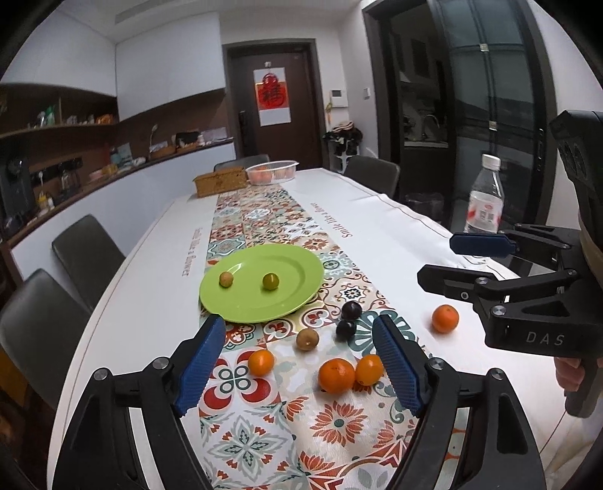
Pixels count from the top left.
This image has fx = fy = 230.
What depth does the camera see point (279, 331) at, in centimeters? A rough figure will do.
31 centimeters
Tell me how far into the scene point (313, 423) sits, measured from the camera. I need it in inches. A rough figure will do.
8 inches
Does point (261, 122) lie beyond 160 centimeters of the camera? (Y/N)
Y
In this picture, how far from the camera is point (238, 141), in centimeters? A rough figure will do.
207 centimeters
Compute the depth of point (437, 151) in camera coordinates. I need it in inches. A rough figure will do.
78 inches
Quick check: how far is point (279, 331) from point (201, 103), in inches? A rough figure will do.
90 inches
